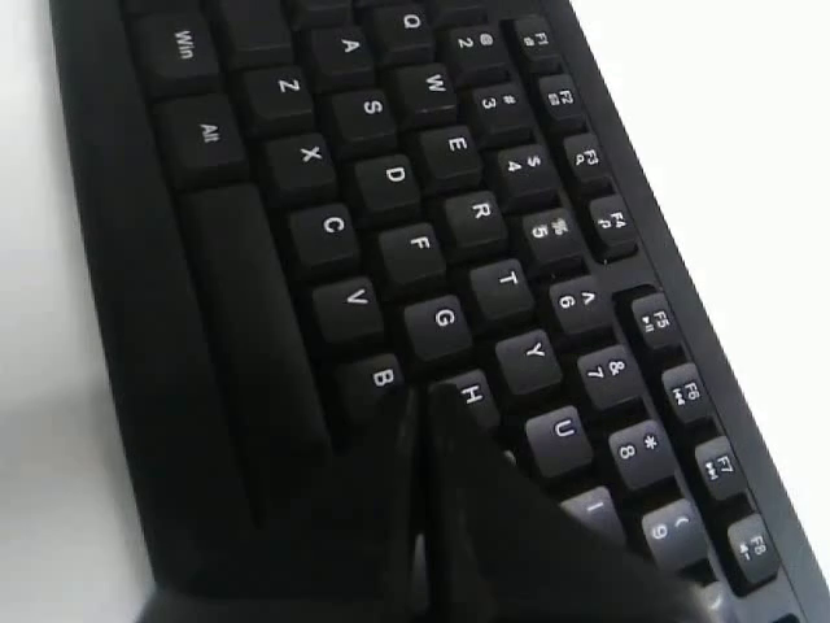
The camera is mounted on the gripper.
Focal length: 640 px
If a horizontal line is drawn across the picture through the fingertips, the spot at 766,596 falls below it.
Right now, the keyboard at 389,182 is 7.1 centimeters from the gripper tips.
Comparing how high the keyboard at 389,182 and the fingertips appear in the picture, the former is higher.
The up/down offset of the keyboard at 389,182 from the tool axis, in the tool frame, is 4.2 centimeters up.
